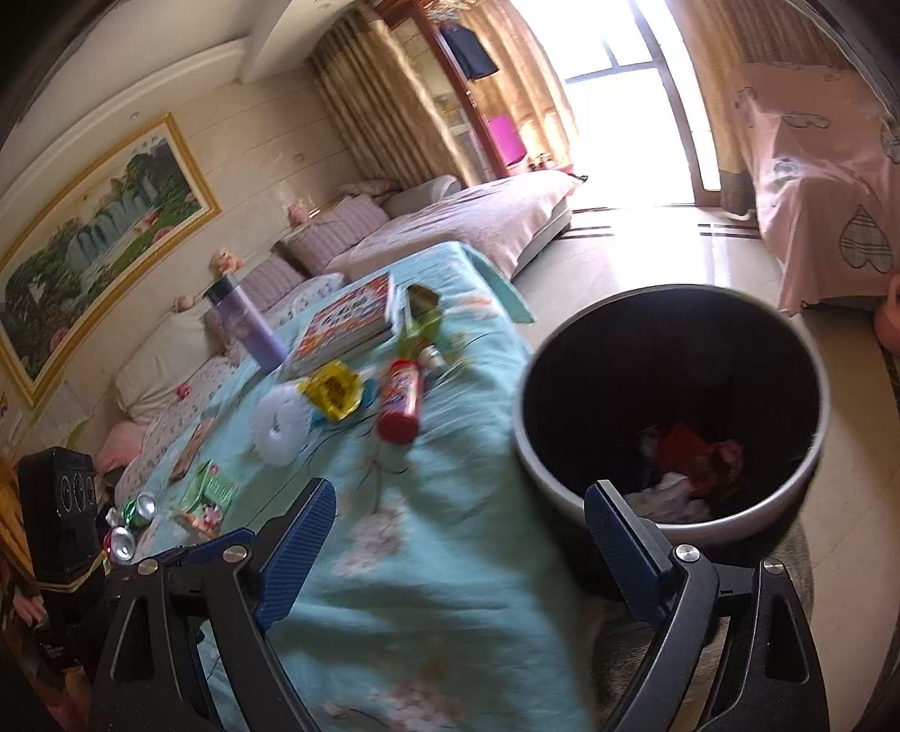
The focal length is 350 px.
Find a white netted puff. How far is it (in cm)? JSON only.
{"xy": [280, 420], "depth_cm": 28.6}
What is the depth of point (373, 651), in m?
0.135
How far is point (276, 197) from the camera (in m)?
1.954
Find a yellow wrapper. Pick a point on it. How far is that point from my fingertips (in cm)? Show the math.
Where the fingertips would meet: pixel (458, 481), depth: about 12.9 cm
Yellow wrapper: pixel (332, 390), depth: about 28.3 cm
Ahead = object depth - fingertip depth = 28.3 - 12.9 = 15.4 cm
Right of the fingertips: about -10.6 cm
Down from the fingertips: about -3.2 cm
Straight-line distance = sqrt(ahead^2 + right^2 + down^2) = sqrt(15.4^2 + (-10.6)^2 + (-3.2)^2) = 19.0 cm
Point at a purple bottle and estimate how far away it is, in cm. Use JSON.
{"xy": [248, 324], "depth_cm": 48.7}
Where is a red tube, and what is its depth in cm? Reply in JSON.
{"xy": [401, 400], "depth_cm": 24.8}
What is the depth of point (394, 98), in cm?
168.2
